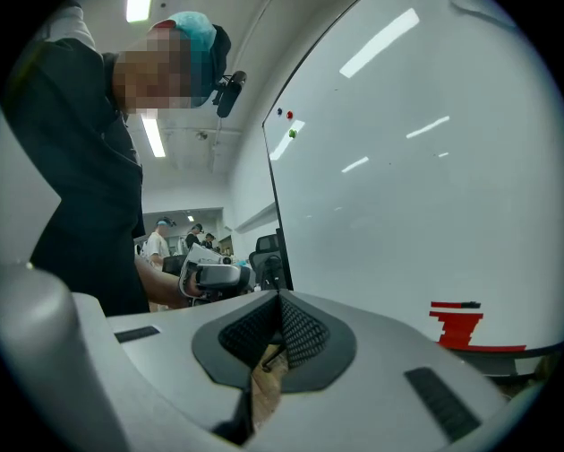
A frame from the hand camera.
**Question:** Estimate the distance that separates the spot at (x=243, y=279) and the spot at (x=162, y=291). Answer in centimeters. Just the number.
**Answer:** 22.6

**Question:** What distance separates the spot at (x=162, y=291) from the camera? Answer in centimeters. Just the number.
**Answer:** 21.2

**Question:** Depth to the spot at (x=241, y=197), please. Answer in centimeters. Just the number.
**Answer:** 252.5

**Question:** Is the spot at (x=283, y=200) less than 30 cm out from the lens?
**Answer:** nope

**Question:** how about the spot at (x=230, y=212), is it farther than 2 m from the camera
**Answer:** yep

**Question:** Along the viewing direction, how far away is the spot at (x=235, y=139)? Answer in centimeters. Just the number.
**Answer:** 226.9

